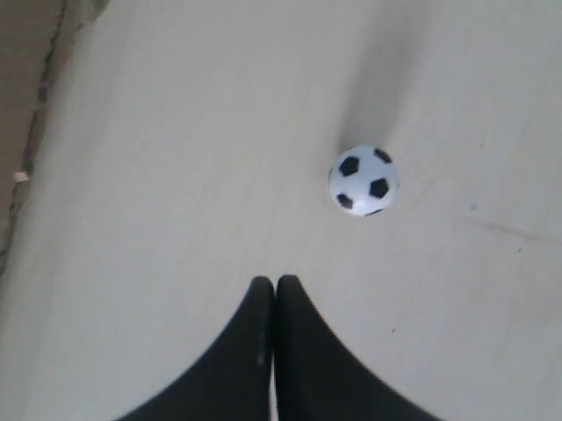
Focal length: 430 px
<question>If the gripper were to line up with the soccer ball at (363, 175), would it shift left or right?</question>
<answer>right</answer>
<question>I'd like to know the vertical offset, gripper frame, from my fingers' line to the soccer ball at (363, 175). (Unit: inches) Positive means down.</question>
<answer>-0.3</answer>
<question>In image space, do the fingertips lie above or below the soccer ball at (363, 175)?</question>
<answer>below</answer>
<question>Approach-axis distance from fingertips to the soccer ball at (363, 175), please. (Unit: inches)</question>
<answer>3.8</answer>
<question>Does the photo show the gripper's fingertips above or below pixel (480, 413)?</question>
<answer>above</answer>
